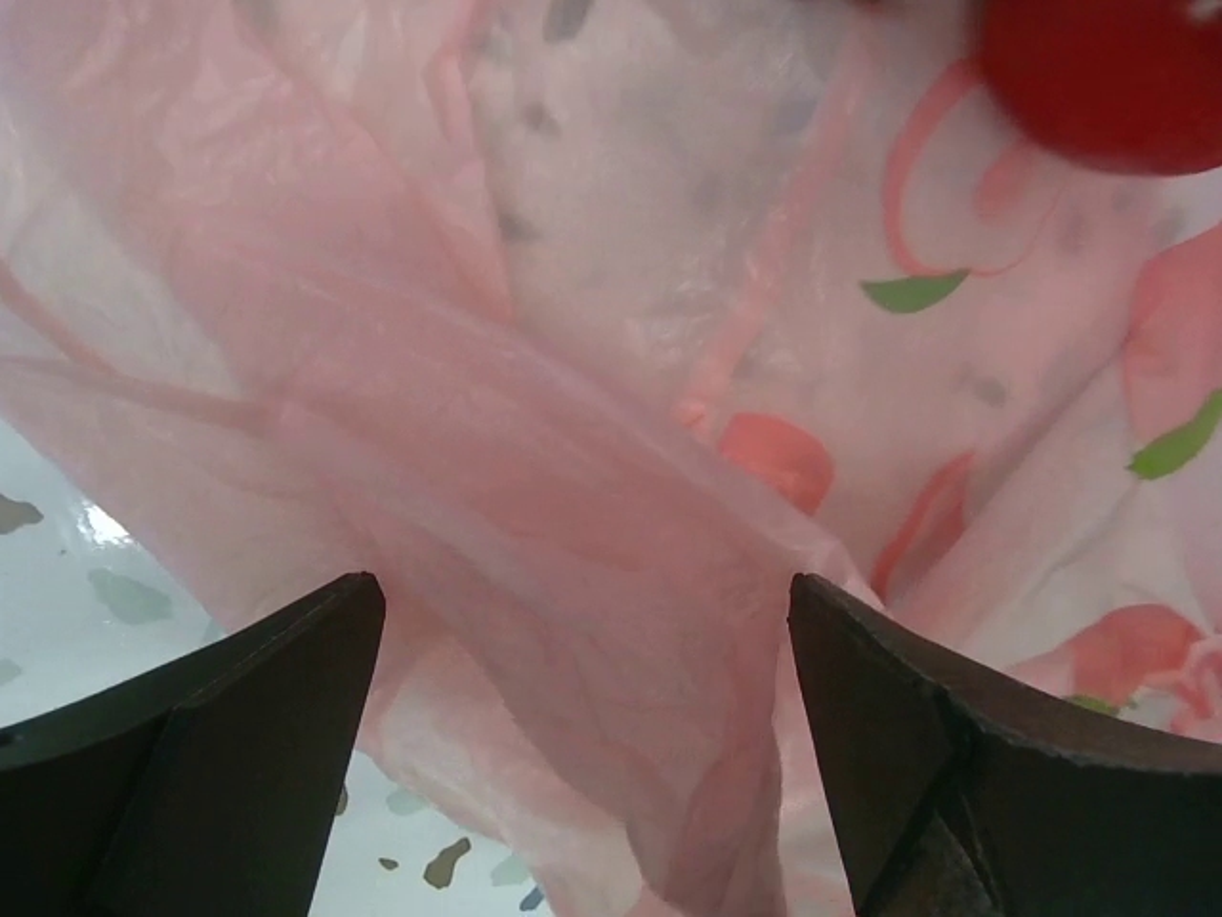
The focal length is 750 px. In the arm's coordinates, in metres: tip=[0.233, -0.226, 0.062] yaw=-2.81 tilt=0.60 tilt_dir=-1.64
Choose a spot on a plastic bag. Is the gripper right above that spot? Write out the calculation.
Plastic bag: pixel (571, 537)
Going straight down, the gripper lands at: (545, 512)
Offset right in the picture ≈ 0.007 m
Offset up in the picture ≈ -0.008 m
Picture right, in the arm's axes = (cos(yaw), sin(yaw)) = (cos(-2.81), sin(-2.81)) = (-0.946, -0.326)
Picture up, in the arm's axes = (-sin(yaw), cos(yaw)) = (0.326, -0.946)
Move = offset right * picture right + offset up * picture up = 0.007 * (-0.946, -0.326) + (-0.008) * (0.326, -0.946) = (-0.009, 0.005) m
New position = tip + move = (0.233, -0.226) + (-0.009, 0.005) = (0.224, -0.221) m
Length of the move = sqrt((-0.009)^2 + 0.005^2) = 0.010 m
Lined up (within 0.02 m)? 0.010 < 0.02, so yes
